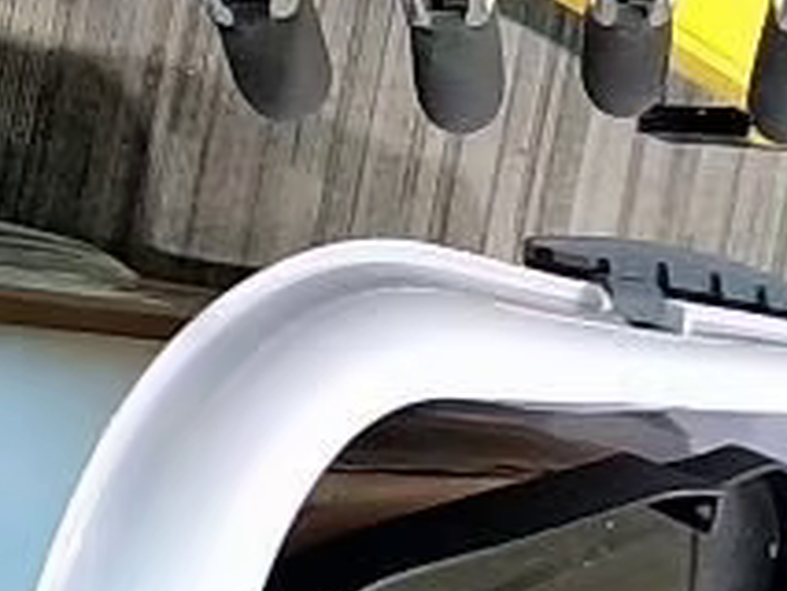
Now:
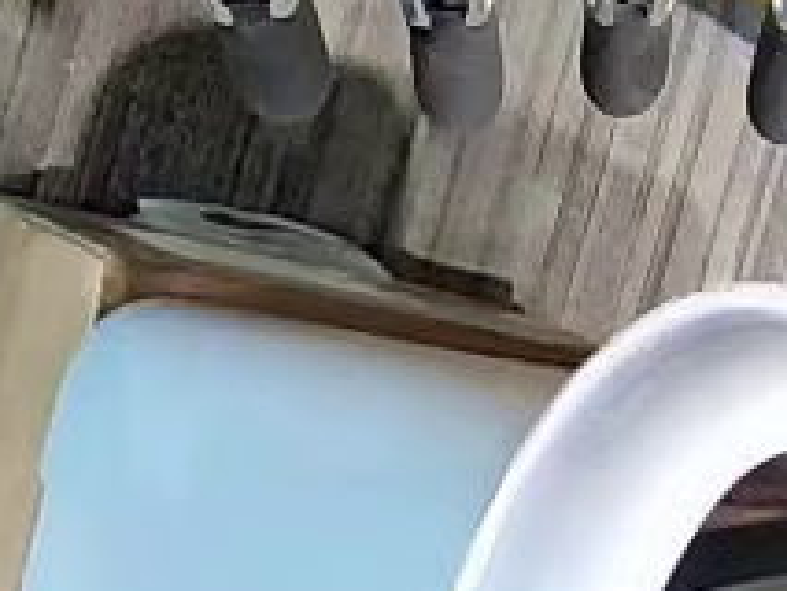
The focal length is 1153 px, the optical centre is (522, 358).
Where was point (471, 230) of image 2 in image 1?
[227, 222]
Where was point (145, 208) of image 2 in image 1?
out of view
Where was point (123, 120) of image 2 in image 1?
out of view
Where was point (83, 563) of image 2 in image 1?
out of view
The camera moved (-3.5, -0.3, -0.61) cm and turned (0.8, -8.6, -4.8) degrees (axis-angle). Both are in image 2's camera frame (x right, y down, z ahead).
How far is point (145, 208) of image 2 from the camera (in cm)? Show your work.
Same point in image 1: out of view, so can't triangulate
Estimated depth ≈ 59.3 cm
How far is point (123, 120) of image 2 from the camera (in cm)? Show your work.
Same point in image 1: out of view, so can't triangulate
Estimated depth ≈ 59.9 cm
